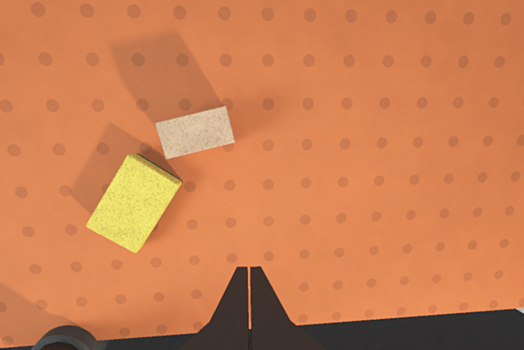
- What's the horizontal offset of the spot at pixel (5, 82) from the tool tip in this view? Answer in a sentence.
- The left/right displacement of the spot at pixel (5, 82) relative to the tool tip is 12.1 in to the left.
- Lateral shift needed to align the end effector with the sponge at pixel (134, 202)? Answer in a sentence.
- In the left-right direction, the sponge at pixel (134, 202) is displaced from the claw by 5.8 in to the left.
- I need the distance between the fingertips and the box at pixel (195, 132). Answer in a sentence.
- The box at pixel (195, 132) sits 7.6 in from the gripper's fingertips.
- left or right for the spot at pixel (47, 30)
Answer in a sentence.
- Relative to my fingers, the spot at pixel (47, 30) is on my left.
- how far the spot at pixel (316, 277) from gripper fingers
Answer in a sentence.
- The distance separating the spot at pixel (316, 277) from the fingertips is 12.0 in.
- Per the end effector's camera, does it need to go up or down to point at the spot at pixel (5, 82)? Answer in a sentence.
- In this camera frame, the fingers aim at the spot at pixel (5, 82) once they move up.
